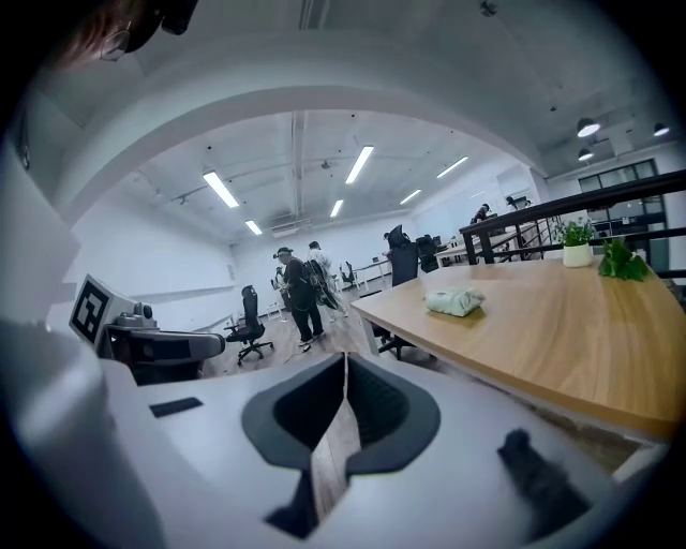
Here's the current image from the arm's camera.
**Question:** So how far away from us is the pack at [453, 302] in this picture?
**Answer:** 0.41 metres

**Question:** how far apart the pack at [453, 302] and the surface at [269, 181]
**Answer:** 4.23 metres

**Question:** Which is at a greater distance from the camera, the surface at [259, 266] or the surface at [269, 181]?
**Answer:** the surface at [259, 266]

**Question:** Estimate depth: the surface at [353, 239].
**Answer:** 5.67 metres

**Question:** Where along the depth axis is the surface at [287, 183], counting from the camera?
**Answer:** 3.66 metres

